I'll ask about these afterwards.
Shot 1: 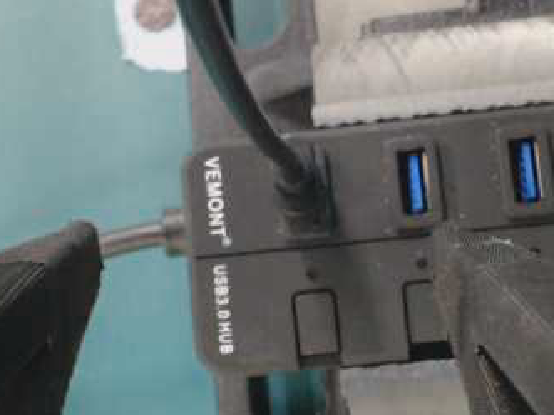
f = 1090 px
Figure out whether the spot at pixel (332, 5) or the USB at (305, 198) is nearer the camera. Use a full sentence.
Weighing the USB at (305, 198) against the spot at pixel (332, 5) for camera distance, the nearer is the USB at (305, 198).
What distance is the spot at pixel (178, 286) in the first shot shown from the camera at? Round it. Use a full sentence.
Measured from the camera, the spot at pixel (178, 286) in the first shot shown is 26 cm away.
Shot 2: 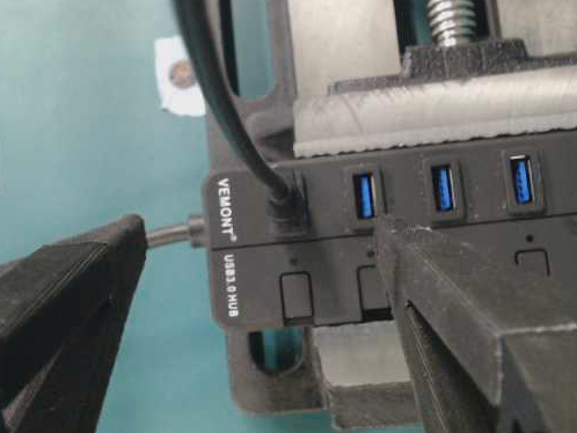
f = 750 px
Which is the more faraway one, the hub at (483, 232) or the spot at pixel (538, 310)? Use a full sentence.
Of the hub at (483, 232) and the spot at pixel (538, 310), the one sitting further away is the hub at (483, 232).
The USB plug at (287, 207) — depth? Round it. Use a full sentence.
The z-distance from the camera to the USB plug at (287, 207) is 18 cm.
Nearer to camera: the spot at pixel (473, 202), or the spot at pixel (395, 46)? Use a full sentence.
Comparing the spot at pixel (473, 202) and the spot at pixel (395, 46), the smaller distance from the camera belongs to the spot at pixel (473, 202).
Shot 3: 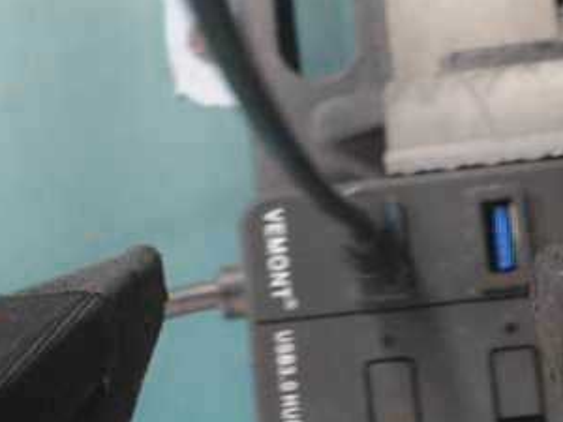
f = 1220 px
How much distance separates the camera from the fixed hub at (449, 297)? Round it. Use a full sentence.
In this image, the depth of the fixed hub at (449, 297) is roughly 20 cm.
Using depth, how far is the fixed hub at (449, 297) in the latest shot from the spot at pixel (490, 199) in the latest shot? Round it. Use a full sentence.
The real-world distance between the fixed hub at (449, 297) in the latest shot and the spot at pixel (490, 199) in the latest shot is approximately 2 cm.
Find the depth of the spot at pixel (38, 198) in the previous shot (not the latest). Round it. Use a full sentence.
The z-distance from the camera to the spot at pixel (38, 198) in the previous shot (not the latest) is 27 cm.
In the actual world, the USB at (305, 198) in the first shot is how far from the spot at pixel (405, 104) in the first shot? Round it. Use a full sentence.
distance from the USB at (305, 198) in the first shot to the spot at pixel (405, 104) in the first shot is roughly 4 cm
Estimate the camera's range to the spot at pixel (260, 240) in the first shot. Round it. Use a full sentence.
The spot at pixel (260, 240) in the first shot is at a depth of 21 cm.
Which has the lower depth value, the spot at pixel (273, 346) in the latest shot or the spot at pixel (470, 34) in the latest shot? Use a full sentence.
Of the two, the spot at pixel (273, 346) in the latest shot and the spot at pixel (470, 34) in the latest shot, the one nearest the camera is the spot at pixel (273, 346) in the latest shot.
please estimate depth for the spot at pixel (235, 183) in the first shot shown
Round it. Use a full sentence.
The estimated depth of the spot at pixel (235, 183) in the first shot shown from the camera is 21 cm.
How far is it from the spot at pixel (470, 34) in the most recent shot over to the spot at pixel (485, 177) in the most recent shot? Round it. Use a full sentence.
A string stretched from the spot at pixel (470, 34) in the most recent shot to the spot at pixel (485, 177) in the most recent shot would measure 4 cm.
